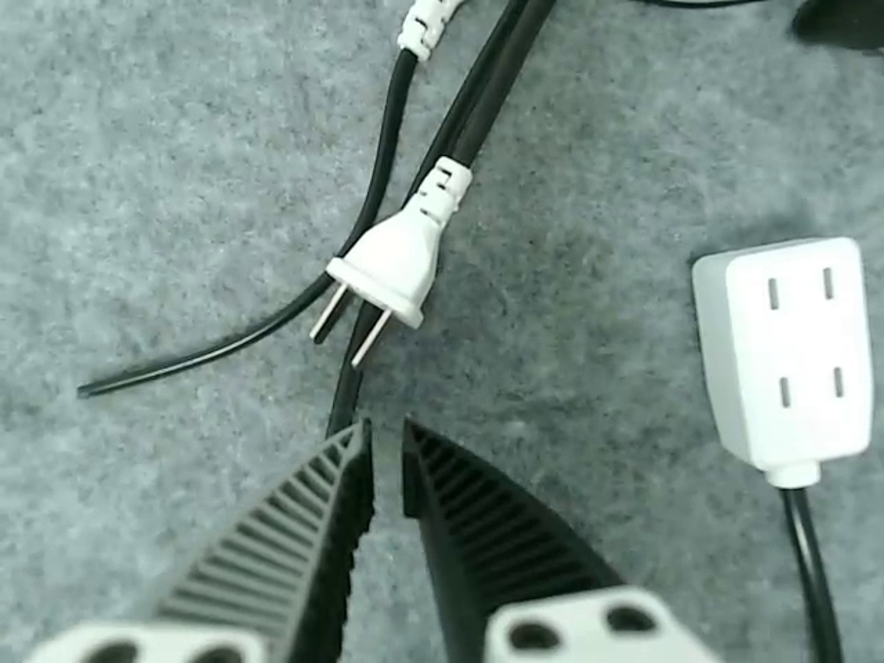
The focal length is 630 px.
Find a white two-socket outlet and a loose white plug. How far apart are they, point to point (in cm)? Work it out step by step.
White two-socket outlet: at (783, 362), depth ~ 11.8 cm
Loose white plug: at (394, 267), depth ~ 12.1 cm
Offset in the image plane ~ 7.5 cm
Depth offset = 12.1 - 11.8 = 0.3 cm
Total distance = sqrt(offset in the image plane**2 + depth offset**2) = sqrt(7.5**2 + 0.3**2) = 7.5 cm
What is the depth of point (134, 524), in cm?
12.9
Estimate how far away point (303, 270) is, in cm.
13.4
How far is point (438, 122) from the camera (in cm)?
13.6
